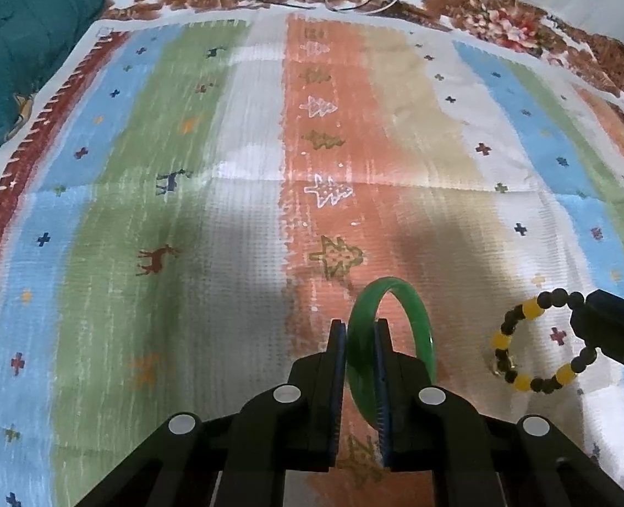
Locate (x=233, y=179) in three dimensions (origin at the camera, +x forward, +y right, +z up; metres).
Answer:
(0.293, -0.072, 0.065)

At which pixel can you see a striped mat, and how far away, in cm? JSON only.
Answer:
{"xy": [242, 172], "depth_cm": 29.8}

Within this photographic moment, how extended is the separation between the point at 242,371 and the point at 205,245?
0.101m

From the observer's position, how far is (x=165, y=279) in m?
0.237

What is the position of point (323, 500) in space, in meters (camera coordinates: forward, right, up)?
(0.168, 0.001, -0.152)

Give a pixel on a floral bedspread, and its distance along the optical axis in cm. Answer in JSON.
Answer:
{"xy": [512, 23], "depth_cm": 61.6}

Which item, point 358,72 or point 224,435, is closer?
point 224,435

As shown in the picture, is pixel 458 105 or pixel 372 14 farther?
pixel 372 14

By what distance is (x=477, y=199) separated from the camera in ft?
1.019

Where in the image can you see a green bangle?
(417, 314)

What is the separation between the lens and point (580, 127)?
1.458ft

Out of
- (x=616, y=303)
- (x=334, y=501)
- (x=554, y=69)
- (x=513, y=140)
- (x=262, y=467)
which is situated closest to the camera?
(x=262, y=467)

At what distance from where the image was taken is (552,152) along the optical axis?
37.7 cm

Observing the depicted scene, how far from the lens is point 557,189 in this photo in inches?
13.09

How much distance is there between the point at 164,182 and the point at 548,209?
40.2cm

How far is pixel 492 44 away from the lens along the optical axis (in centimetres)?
56.7

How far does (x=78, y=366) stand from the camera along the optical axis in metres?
0.194

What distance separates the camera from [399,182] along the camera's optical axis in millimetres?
312

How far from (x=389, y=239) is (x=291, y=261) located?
0.274 feet

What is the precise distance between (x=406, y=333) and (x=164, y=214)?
8.47 inches
